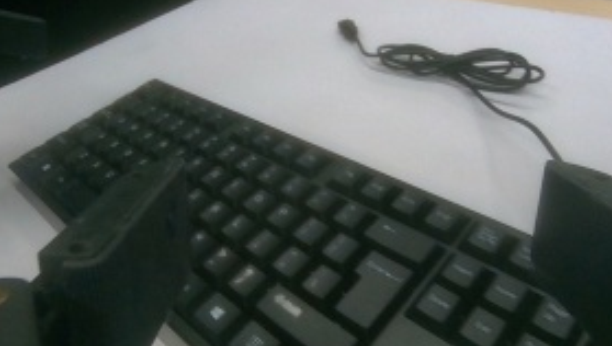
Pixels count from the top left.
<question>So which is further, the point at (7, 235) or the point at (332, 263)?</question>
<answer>the point at (7, 235)</answer>
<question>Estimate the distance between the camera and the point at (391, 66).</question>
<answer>38.0 centimeters</answer>
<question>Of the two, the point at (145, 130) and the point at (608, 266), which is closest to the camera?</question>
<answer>the point at (608, 266)</answer>
